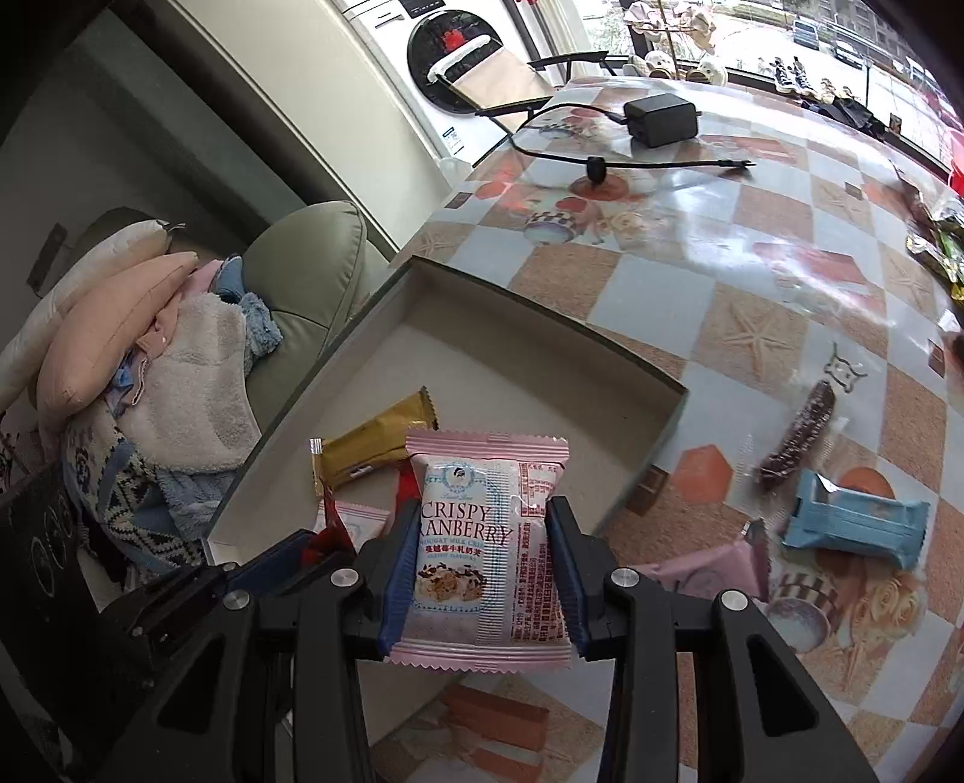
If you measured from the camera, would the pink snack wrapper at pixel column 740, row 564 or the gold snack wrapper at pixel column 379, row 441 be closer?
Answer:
Going with the pink snack wrapper.
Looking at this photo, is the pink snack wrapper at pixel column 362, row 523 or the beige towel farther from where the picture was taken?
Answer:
the beige towel
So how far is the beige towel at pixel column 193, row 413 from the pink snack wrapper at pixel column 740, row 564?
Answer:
About 64.5 centimeters.
